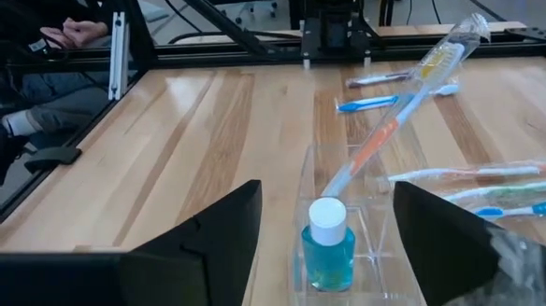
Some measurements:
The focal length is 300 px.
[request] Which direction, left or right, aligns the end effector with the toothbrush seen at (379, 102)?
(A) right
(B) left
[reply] A
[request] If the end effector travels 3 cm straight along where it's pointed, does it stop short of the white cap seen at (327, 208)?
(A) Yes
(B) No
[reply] A
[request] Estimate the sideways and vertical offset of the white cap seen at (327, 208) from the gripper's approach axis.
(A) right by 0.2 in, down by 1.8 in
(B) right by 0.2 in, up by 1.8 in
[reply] A
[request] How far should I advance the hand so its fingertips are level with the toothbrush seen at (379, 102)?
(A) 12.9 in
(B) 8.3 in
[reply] A
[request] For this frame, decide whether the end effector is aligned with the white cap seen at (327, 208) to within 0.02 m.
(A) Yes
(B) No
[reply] B
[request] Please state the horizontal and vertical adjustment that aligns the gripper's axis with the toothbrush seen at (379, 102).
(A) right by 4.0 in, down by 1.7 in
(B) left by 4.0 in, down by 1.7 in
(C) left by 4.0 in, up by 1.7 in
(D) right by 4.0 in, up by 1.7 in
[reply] A
